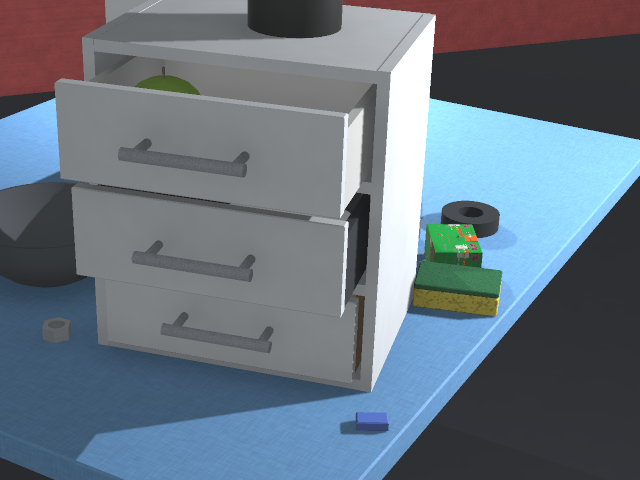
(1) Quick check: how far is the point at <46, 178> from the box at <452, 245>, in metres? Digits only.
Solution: 0.57
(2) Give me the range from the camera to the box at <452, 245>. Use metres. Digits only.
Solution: 1.30
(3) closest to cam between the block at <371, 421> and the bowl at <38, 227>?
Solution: block
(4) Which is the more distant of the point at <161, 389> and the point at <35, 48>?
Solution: point at <35, 48>
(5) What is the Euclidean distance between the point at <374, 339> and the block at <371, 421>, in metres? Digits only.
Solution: 0.08
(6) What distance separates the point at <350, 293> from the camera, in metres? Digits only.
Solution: 1.03
